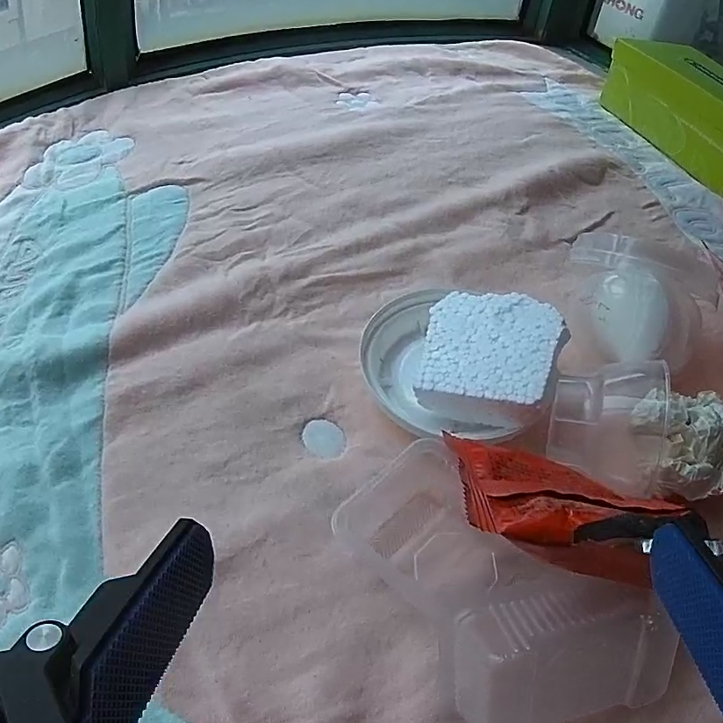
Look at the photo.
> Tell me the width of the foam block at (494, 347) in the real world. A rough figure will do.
2in
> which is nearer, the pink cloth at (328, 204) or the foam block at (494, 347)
the foam block
